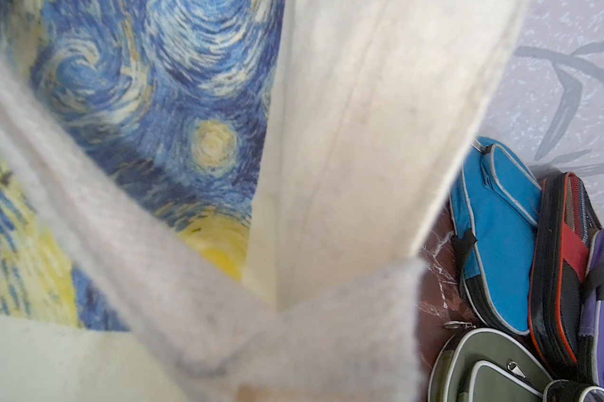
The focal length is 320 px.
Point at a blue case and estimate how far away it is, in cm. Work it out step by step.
Pixel: (494, 199)
Edge pixels: (455, 231), (535, 239)
Apparent size = sqrt((535 - 455)^2 + (239 - 231)^2) = 80 px
Actual size: about 10.6 cm
Distance from the camera = focal length * actual size / apparent size = 320 * 10.6 / 80 = 42.4 cm
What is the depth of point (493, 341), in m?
0.340
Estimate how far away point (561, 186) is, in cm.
44.4
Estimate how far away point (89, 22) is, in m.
0.116
